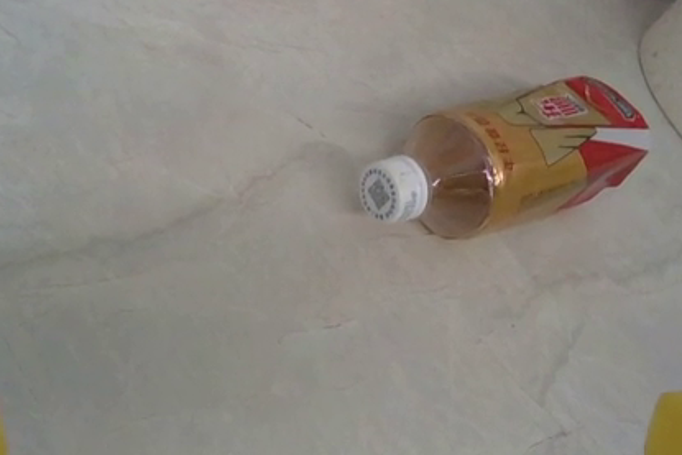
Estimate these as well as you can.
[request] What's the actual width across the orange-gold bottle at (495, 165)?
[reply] That'd be about 0.061m.
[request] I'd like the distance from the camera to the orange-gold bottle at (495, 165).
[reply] About 0.296m.
